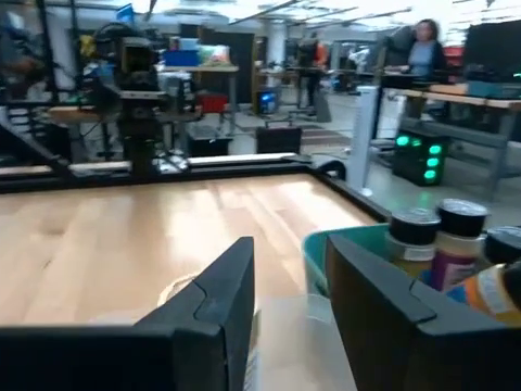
Question: Estimate how much forward motion is left before the fingertips come level with the jar at [413, 227]. (in metres) Just the number.
Answer: 0.193

Question: How far laterally do the gripper fingers have to travel to be aligned with the jar at [413, 227] (metres)?
Answer: right 0.135

